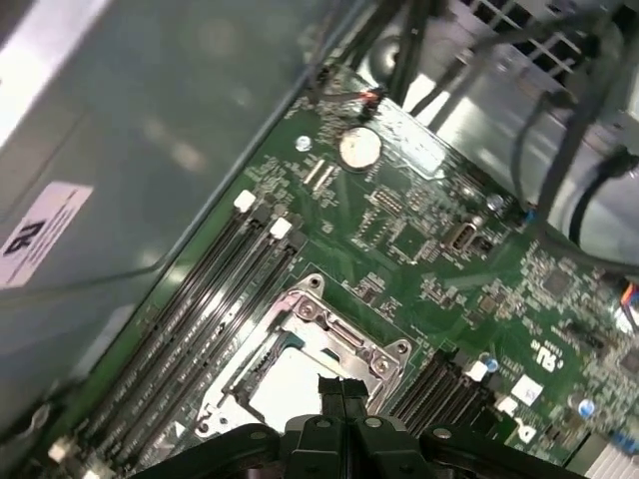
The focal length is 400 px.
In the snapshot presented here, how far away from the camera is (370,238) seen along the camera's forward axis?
20.1 cm

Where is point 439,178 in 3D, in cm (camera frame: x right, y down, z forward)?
(6.2, -3.4, 20.0)

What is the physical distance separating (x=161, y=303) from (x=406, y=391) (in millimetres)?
133

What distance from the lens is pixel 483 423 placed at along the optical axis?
199mm

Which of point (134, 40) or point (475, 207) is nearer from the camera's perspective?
point (134, 40)

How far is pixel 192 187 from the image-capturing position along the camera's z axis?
159 millimetres

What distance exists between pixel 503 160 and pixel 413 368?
122 mm

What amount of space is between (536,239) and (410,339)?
3.26 inches

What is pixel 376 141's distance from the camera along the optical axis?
19.3 cm

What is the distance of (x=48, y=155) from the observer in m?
0.07

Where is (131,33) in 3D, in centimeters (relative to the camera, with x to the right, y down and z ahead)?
(-3.4, -3.8, 7.1)

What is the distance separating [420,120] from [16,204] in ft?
0.62

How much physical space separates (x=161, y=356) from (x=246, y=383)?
45 millimetres

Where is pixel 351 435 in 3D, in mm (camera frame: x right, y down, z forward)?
(10, 55, 114)

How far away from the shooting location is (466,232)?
189mm

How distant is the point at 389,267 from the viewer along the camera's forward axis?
20.2cm

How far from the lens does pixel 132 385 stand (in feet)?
0.66

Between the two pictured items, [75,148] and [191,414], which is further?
[191,414]

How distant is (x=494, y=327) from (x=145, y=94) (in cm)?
19.0

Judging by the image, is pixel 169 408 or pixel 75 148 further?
pixel 169 408

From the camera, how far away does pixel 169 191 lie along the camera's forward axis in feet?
0.46
